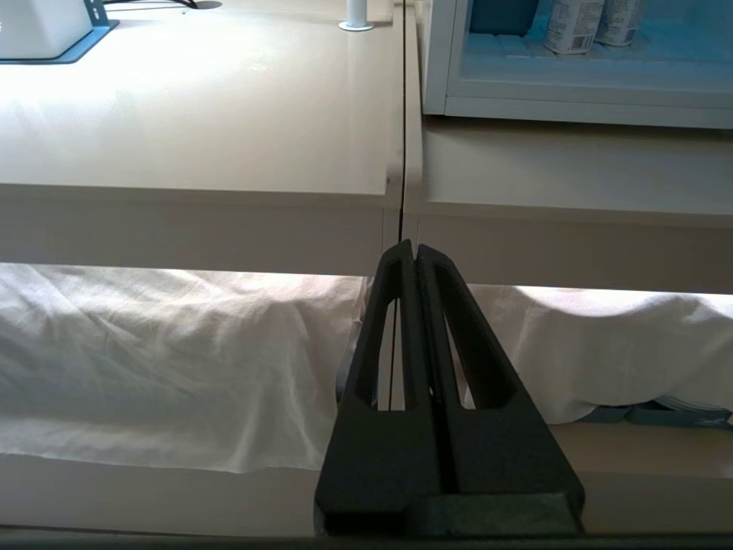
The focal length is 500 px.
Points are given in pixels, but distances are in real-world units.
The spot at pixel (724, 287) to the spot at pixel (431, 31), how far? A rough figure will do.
That's roughly 376 millimeters.
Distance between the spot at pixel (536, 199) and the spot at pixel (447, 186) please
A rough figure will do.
That's roughly 79 millimeters.
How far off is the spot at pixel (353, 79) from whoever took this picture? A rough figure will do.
Somewhere near 629 millimeters.
